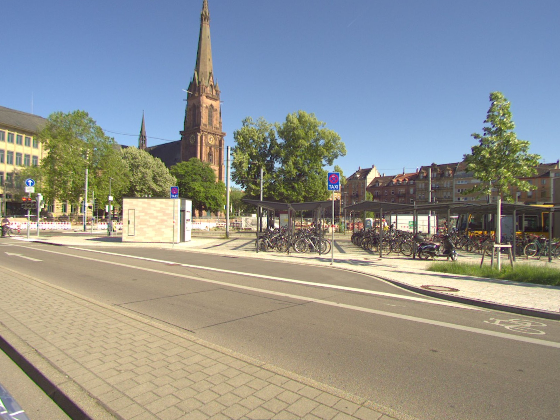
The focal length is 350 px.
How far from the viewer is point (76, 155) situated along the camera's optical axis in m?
59.0

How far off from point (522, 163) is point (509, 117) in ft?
5.21

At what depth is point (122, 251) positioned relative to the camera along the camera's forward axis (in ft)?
56.3

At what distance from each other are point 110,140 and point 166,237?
52.0m

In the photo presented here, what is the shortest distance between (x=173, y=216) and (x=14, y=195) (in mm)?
67224

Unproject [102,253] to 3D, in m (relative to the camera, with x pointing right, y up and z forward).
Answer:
(-8.24, -1.99, 15.87)

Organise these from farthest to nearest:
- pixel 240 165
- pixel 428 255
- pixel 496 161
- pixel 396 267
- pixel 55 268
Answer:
pixel 240 165 > pixel 428 255 > pixel 396 267 > pixel 496 161 > pixel 55 268

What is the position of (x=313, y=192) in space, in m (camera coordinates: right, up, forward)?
(5.43, 2.85, 57.98)

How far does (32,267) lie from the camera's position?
10.4 meters

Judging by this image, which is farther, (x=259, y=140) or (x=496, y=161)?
(x=259, y=140)

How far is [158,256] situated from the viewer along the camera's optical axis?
582 inches

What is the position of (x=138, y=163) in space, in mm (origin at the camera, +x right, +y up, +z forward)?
(-29626, 9435, 71491)

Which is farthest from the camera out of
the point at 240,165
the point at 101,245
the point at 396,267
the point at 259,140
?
the point at 259,140

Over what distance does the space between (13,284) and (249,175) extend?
55164 mm

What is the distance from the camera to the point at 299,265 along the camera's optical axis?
12.2 m

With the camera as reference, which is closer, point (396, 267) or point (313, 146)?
point (396, 267)

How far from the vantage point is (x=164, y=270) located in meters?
10.8

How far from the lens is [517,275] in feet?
34.2

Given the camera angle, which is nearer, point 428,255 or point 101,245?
point 428,255

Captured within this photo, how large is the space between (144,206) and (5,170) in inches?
2565

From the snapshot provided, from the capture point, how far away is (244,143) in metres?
63.6

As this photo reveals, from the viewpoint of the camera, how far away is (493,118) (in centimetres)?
1183

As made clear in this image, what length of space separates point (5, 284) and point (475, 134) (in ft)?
45.1
